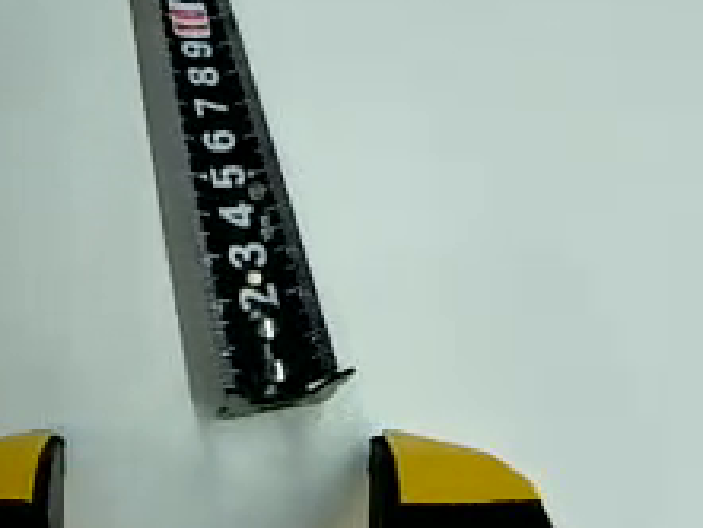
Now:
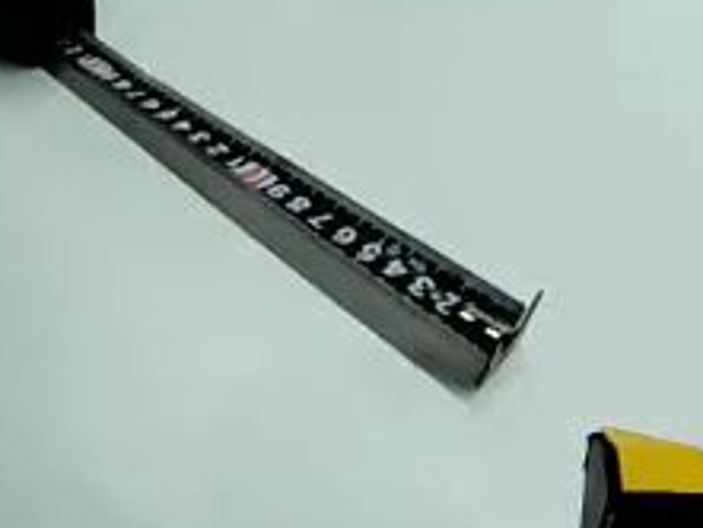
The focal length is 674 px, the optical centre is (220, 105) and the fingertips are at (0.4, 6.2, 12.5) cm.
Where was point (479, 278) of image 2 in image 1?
[314, 293]
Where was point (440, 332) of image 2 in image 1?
[217, 326]
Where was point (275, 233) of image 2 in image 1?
[157, 98]
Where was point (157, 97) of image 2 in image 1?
out of view
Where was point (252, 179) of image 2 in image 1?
[184, 22]
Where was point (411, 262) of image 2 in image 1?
[263, 219]
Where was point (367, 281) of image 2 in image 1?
[191, 214]
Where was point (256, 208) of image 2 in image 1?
[160, 58]
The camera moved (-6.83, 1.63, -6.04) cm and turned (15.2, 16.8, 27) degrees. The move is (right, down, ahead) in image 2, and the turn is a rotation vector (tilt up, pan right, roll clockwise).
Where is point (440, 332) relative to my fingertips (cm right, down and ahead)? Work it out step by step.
Match in image 1: (217, 326)
Lens distortion: noticeable, but triangulation still works here
Corrected for the turn = (217, 326) rotated by (-15.2, -16.8, -27) degrees = (172, 573)
Shift in x = 172 - 440 = -268 px
Pixels from centre = 172 - 220 = -48 px
Depth = (focal length * move right - pixels from centre * move ahead) / shift = (674 * (-6.83) - (-48) * (-6.04)) / (-268) = (-4603.42 - 289.92) / (-268) = -4893.34 / (-268) = 18.3 cm
Right of the camera ~ 6.4 cm
Down from the camera ~ 6.6 cm
Offset = (right, down, depth) - fingertips = (6.4, 6.6, 18.3) - (0.4, 6.2, 12.5) = (6.0, 0.4, 5.8) cm
Between the fingers? no
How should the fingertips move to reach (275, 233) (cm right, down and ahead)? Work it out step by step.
Match in image 1: (157, 98)
Lens distortion: small
Corrected for the turn = (157, 98) rotated by (-15.2, -16.8, -27) degrees = (-5, 365)
Shift in x = -5 - 275 = -280 px
Pixels from centre = -5 - 220 = -225 px
Depth = (focal length * move right - pixels from centre * move ahead) / shift = (674 * (-6.83) - (-225) * (-6.04)) / (-280) = (-4603.42 - 1359) / (-280) = -5962.42 / (-280) = 21.3 cm
Right of the camera = (x - centre x) * depth / focal length = (275 - 220) * 21.3 / 674 = 1.7 cm
Down from the camera = (y - centre y) * depth / focal length = (233 - 105) * 21.3 / 674 = 4.0 cm
Offset = (right, down, depth) - fingertips = (1.7, 4.0, 21.3) - (0.4, 6.2, 12.5) = (1.3, -2.2, 8.8) cm
Between the fingers? no
